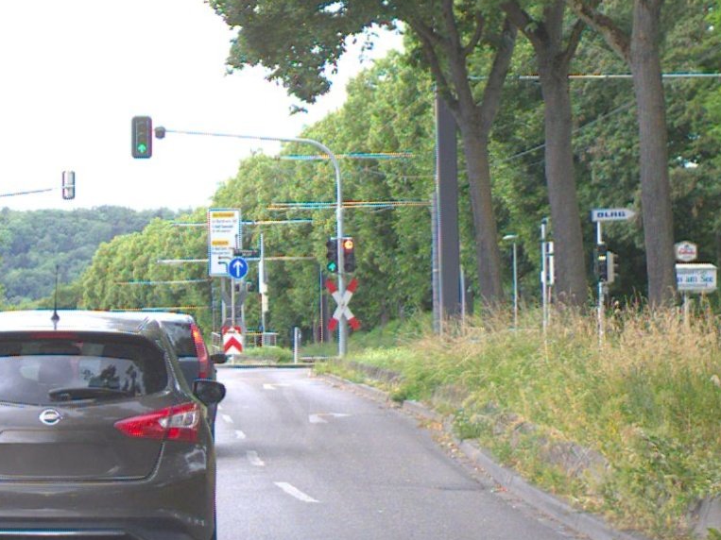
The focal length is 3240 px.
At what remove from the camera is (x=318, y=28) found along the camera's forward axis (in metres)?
46.9

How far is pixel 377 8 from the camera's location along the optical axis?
171 feet

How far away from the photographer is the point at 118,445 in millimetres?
16411

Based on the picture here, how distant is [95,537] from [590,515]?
7.48 metres

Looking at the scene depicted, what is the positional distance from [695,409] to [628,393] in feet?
22.5

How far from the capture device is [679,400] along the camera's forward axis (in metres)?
24.0

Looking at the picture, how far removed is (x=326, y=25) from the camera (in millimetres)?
46807

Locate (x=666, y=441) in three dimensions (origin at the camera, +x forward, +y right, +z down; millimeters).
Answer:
(21021, 1974, 1102)

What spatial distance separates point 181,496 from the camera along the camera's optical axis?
16.5m

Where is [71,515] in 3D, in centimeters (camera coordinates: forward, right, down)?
(1635, -147, 124)

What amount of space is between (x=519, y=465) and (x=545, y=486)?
9.05ft

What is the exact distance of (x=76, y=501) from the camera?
16330 millimetres

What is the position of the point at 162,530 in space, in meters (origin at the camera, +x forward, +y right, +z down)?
(16.42, -1.01, 1.32)

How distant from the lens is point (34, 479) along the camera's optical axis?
16410mm

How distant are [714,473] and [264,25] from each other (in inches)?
1031

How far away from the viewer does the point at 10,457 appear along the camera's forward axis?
646 inches

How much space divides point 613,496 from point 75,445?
756 centimetres
